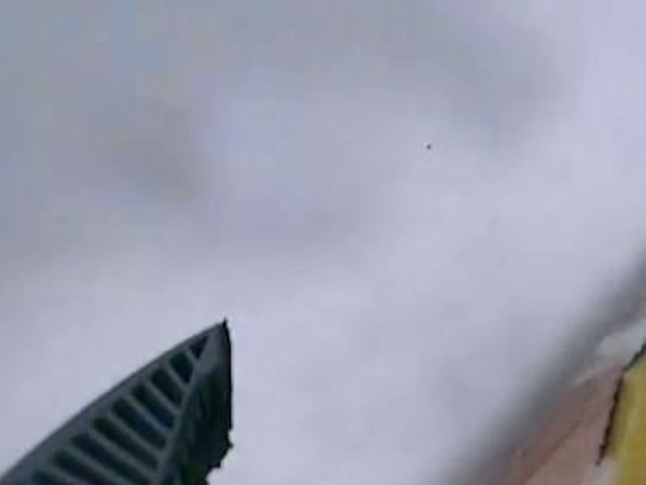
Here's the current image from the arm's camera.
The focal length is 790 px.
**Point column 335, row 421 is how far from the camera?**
15.7 cm, roughly.

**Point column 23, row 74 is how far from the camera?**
13.6 cm, roughly.

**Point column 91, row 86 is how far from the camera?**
13.8 cm, roughly.

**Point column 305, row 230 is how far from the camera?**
15.0 cm, roughly.

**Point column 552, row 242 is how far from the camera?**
15.9 cm, roughly.

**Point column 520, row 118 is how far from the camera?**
15.4 cm, roughly.

